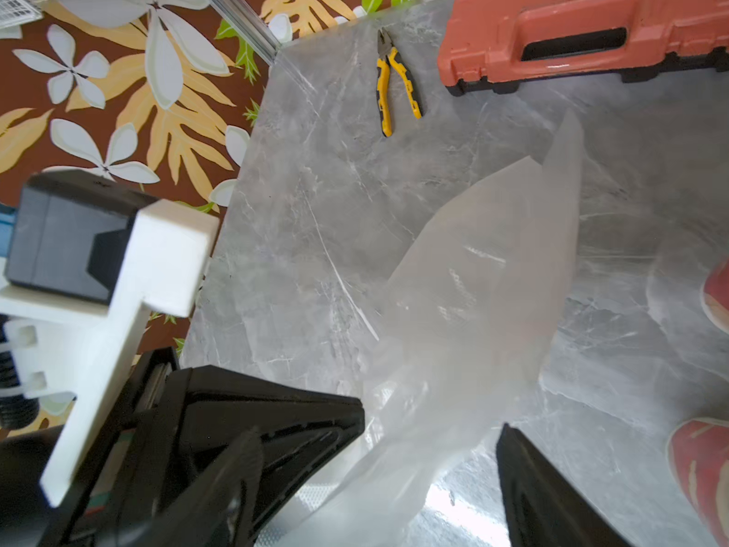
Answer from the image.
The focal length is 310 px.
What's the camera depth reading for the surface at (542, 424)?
Around 27.3cm
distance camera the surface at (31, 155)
Around 43.8cm
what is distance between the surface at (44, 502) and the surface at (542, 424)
Around 31.9cm
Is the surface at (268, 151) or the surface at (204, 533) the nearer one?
The surface at (204, 533)
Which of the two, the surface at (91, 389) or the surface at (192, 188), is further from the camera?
The surface at (192, 188)
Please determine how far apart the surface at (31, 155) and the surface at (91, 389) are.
Around 54.3cm
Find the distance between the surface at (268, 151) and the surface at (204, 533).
Around 60.0cm
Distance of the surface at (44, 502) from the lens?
Around 10.5cm
